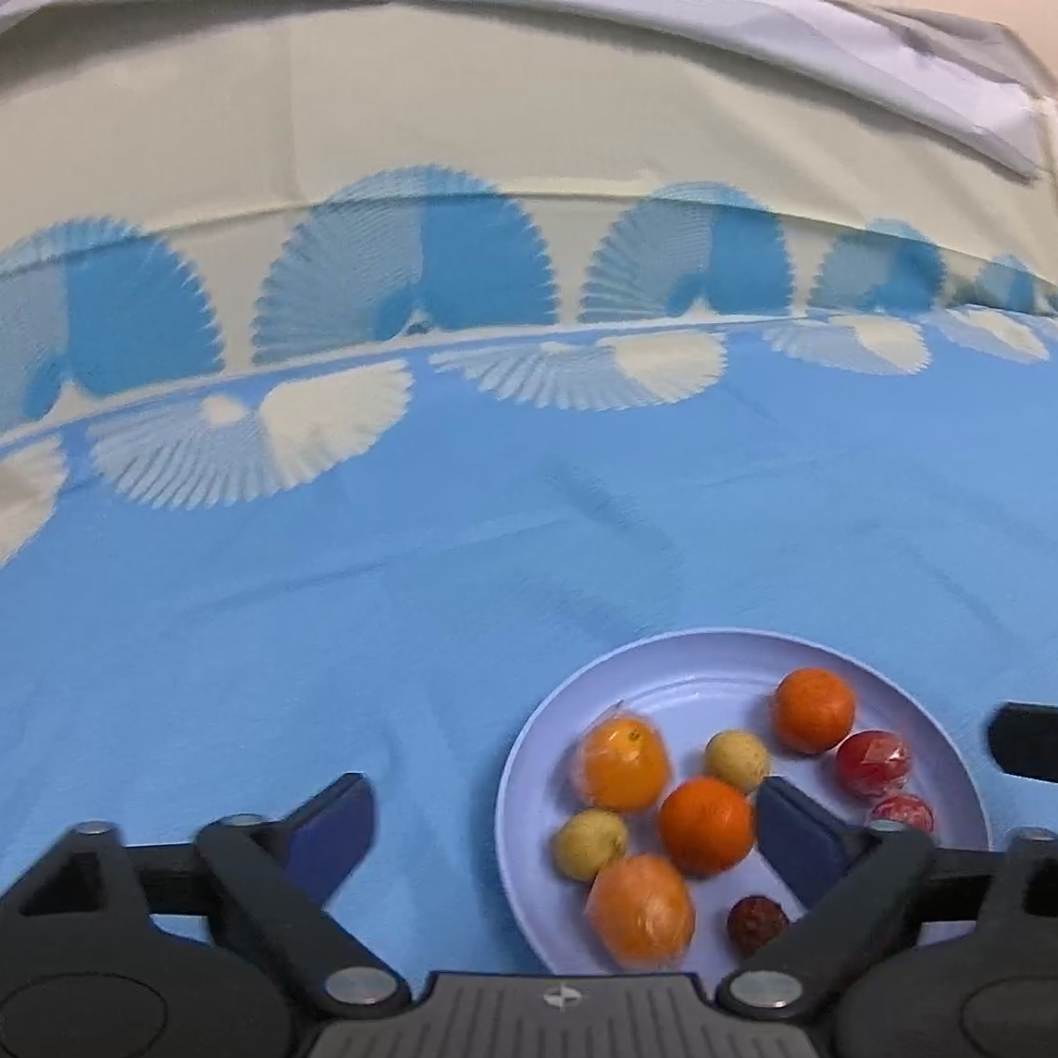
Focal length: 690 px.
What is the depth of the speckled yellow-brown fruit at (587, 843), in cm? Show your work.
Real size ≈ 3.0 cm
Opposite edges: (557, 868), (620, 818)
Size in the image = √((620 - 557)² + (868 - 818)²) = 80 px
Distance = focal length · real size / size in the image = 690 · 3.0 / 80 = 25.9 cm
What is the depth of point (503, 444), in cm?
47.6
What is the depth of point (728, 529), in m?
0.415
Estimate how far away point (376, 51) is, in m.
0.406
